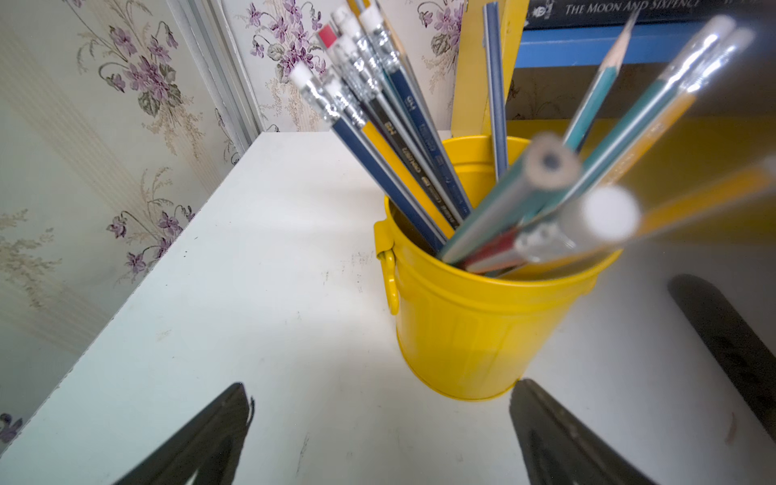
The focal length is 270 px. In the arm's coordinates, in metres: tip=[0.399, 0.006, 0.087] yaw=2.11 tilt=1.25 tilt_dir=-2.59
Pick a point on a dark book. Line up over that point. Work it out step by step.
Dark book: at (548, 17)
Spot straight below the gripper: (391, 444)
Gap right in the picture ≈ 0.100 m
Gap up in the picture ≈ 0.165 m
Picture right, in the arm's axes = (cos(yaw), sin(yaw)) = (cos(2.11), sin(2.11)) = (-0.513, 0.858)
Picture up, in the arm's axes = (-sin(yaw), cos(yaw)) = (-0.858, -0.513)
Move = gap right × picture right + gap up × picture up = 0.100 × (-0.513, 0.858) + 0.165 × (-0.858, -0.513) = (-0.193, 0.001) m
Target = tip + move = (0.399, 0.006) + (-0.193, 0.001) = (0.206, 0.007) m
Distance to move = √((-0.193)² + 0.001²) = 0.193 m
Lined up to begin with (within 0.02 m)? 0.193 ≥ 0.02, so no
